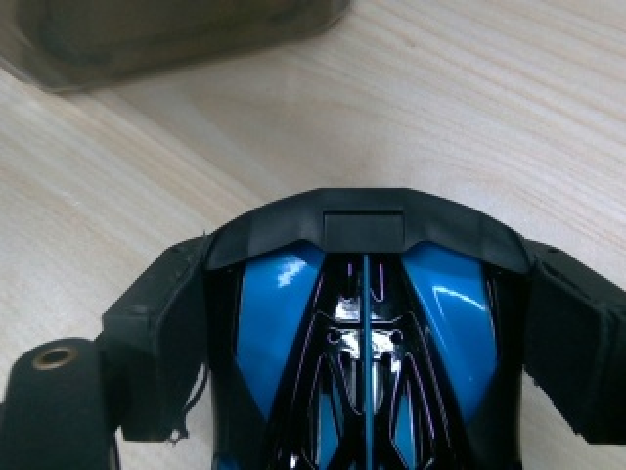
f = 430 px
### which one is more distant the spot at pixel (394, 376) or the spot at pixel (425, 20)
the spot at pixel (425, 20)

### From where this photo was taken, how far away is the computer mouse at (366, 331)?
around 0.073 m

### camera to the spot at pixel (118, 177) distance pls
around 0.138 m

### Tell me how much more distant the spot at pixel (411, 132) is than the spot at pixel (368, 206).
around 0.057 m

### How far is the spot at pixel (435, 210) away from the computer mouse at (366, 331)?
around 0.026 m

